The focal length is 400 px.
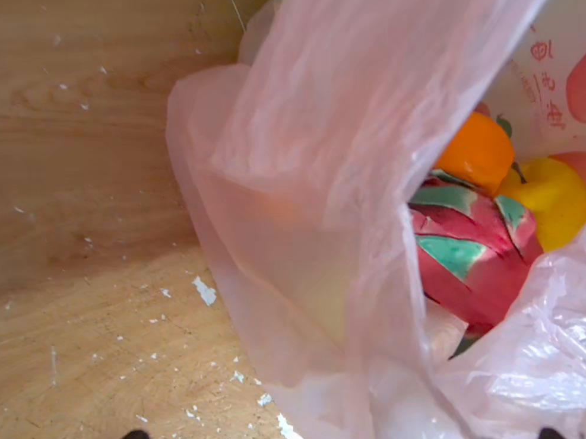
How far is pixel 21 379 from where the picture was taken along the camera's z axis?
25.5 cm

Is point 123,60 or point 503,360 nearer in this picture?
point 503,360

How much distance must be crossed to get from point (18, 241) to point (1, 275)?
0.068ft

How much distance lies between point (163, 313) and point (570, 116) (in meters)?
0.301

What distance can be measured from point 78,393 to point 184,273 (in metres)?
0.090

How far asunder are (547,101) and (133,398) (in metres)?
0.333

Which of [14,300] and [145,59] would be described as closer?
[14,300]

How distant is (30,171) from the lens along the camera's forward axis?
0.279 meters

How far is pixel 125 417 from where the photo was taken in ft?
0.855

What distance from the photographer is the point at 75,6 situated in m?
0.306

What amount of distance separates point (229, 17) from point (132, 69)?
0.086 m

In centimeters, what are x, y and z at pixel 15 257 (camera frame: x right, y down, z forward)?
(-16.9, 2.2, 26.7)

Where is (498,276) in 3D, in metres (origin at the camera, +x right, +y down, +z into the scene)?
(0.134, 0.035, 0.246)

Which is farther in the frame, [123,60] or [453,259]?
[123,60]

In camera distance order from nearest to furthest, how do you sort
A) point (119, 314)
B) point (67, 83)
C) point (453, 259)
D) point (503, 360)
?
point (503, 360) < point (453, 259) < point (119, 314) < point (67, 83)

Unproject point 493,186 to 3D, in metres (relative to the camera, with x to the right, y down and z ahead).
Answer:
(0.150, -0.023, 0.281)

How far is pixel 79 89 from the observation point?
29.6 centimetres

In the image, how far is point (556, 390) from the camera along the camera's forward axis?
0.613ft

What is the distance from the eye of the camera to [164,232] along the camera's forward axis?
0.288 m

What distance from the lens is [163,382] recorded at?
0.269 m

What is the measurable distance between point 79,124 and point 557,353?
1.059ft

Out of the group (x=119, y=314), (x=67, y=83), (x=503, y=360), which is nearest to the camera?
(x=503, y=360)

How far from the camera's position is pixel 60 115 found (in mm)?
290
